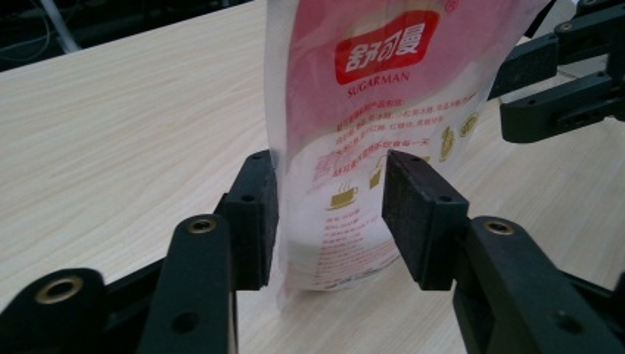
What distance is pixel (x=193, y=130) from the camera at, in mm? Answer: Depth: 301 mm.
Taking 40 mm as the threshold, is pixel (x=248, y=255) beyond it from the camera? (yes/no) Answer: yes
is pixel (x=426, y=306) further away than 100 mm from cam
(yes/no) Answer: yes
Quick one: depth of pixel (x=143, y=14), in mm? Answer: Around 1452 mm.
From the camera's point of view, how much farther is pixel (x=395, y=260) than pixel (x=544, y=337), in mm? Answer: 187 mm.
